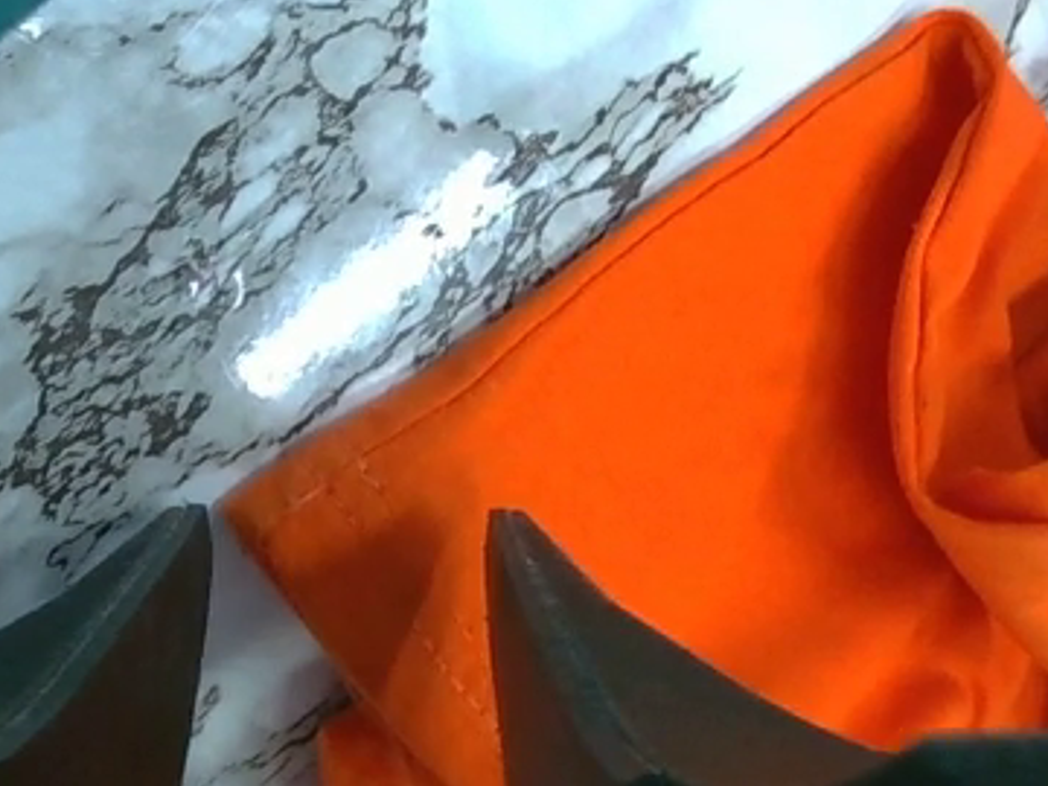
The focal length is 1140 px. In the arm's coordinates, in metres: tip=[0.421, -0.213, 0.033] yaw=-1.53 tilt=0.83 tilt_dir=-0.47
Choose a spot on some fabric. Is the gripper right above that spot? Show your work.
Fabric: at (933, 438)
Where the gripper would land: (323, 522)
Offset right in the picture: about 0.101 m
Offset up in the picture: about 0.004 m
Picture right, in the arm's axes = (cos(yaw), sin(yaw)) = (cos(-1.53), sin(-1.53)) = (0.041, -0.999)
Picture up, in the arm's axes = (-sin(yaw), cos(yaw)) = (0.999, 0.041)
Move = offset right * picture right + offset up * picture up = 0.101 * (0.041, -0.999) + 0.004 * (0.999, 0.041) = (0.008, -0.101) m
New position = tip + move = (0.421, -0.213) + (0.008, -0.101) = (0.429, -0.314) m
Distance to move = sqrt(0.008^2 + (-0.101)^2) = 0.101 m
Lined up (within 0.02 m)? 0.101 >= 0.02, so no
